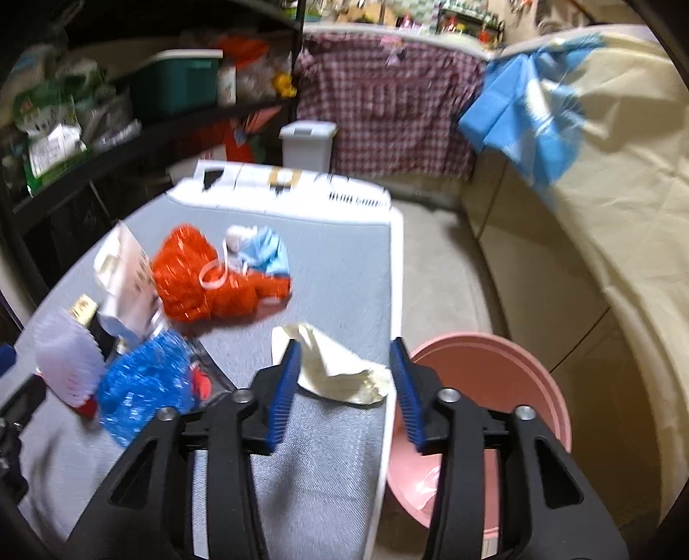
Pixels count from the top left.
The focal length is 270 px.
Need depth of point (510, 176) from the camera. 62.9 centimeters
Which is at less depth: point (166, 206) or point (445, 278)? point (166, 206)
i need the depth for point (357, 266) 31.0 centimeters
Which one is more distant from the lens: point (266, 360) or point (276, 65)? point (276, 65)
I need the actual distance from point (276, 65) to point (266, 360), not the on-screen one. 118.8 centimeters
Point (459, 271) from point (445, 278), distance? 8.4 centimeters
What depth would a depth sensor at the camera report for point (459, 271)? 86.5 centimeters
